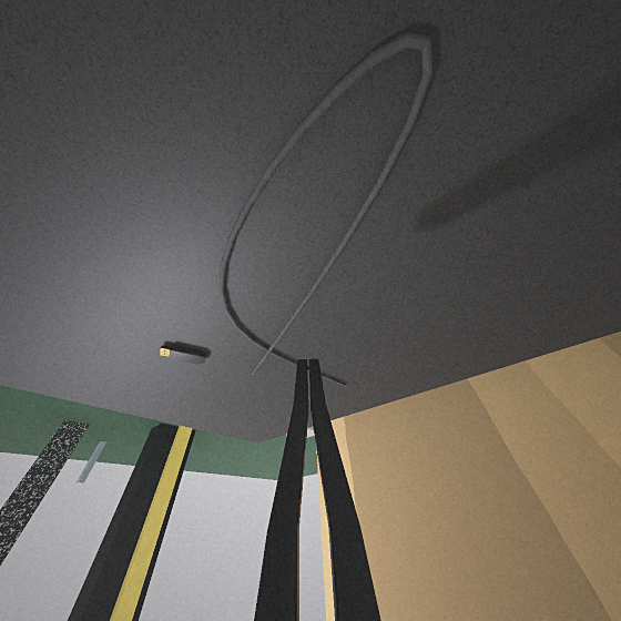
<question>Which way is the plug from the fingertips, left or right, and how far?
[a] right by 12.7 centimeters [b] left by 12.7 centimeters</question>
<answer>[b]</answer>
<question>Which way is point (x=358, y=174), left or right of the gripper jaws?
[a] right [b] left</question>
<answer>[a]</answer>
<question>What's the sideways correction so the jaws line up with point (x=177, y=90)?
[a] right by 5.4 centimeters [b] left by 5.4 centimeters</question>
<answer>[b]</answer>
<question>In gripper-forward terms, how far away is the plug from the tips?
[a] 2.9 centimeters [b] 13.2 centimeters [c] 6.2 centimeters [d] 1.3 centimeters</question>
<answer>[c]</answer>
